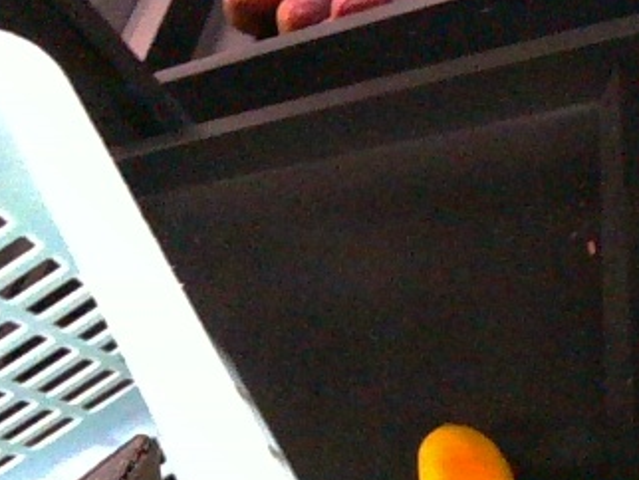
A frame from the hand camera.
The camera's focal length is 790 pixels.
the spot at pixel 385,34 depth value = 86.0 centimetres.
sensor-to-spot at pixel 70,276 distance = 29.0 centimetres.
the spot at pixel 201,30 or the spot at pixel 30,110 farther away = The spot at pixel 201,30.
range to the spot at pixel 590,104 = 73.5 centimetres.
farther of the spot at pixel 550,421 and the spot at pixel 350,18 = The spot at pixel 350,18.
